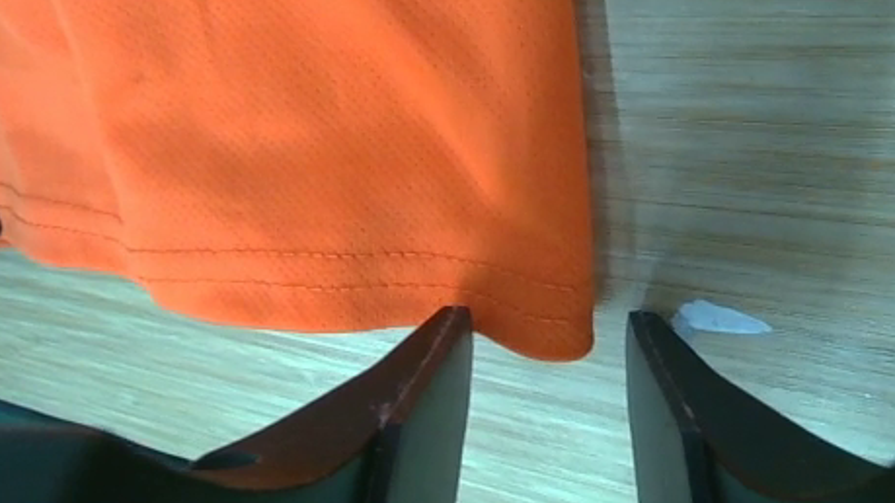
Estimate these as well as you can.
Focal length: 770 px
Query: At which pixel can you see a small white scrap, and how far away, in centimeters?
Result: column 722, row 320, 14.3 cm
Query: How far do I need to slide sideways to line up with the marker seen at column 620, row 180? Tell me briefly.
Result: I can't spot any marker.
